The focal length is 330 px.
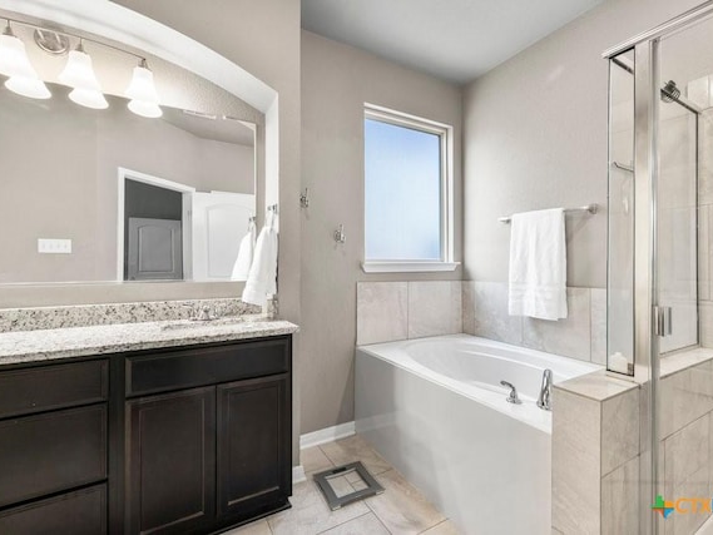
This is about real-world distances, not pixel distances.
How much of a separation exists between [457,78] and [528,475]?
9.31 feet

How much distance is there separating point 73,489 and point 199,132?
1732mm

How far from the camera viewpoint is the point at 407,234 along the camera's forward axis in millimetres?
2783

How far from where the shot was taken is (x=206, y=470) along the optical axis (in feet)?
4.72

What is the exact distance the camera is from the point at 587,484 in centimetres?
103

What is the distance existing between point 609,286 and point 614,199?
336 mm

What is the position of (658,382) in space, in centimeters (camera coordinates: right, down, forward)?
(111, 42, 120)

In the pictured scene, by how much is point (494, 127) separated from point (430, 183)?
65cm

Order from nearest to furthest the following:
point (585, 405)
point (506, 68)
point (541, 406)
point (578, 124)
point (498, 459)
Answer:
point (585, 405)
point (498, 459)
point (541, 406)
point (578, 124)
point (506, 68)

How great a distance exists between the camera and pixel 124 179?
1744mm

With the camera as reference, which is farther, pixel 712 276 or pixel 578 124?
pixel 578 124

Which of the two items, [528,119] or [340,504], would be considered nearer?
[340,504]

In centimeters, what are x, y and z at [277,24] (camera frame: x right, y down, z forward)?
(-43, -135, 187)

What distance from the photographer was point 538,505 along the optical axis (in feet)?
3.85

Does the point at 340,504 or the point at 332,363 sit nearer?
the point at 340,504

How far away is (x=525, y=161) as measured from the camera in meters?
2.35

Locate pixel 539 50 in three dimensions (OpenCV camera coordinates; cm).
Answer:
(127, -150, 226)

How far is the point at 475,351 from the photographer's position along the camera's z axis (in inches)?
96.9

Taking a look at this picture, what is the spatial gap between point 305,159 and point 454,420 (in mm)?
1799

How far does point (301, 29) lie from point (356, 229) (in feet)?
4.55

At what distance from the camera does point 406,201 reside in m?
2.79

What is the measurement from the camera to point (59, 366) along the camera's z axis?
1200mm

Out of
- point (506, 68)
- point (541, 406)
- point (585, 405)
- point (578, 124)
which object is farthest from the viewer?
point (506, 68)
